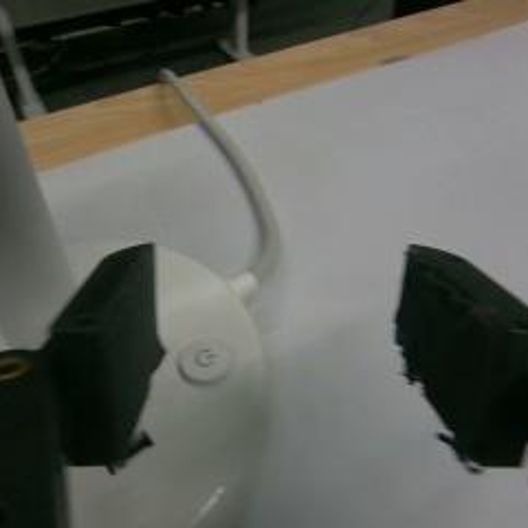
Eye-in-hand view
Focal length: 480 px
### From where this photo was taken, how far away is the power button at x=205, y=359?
About 5.6 inches.

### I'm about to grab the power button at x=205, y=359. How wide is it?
About 0.6 inches.

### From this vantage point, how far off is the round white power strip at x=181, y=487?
About 4.7 inches.

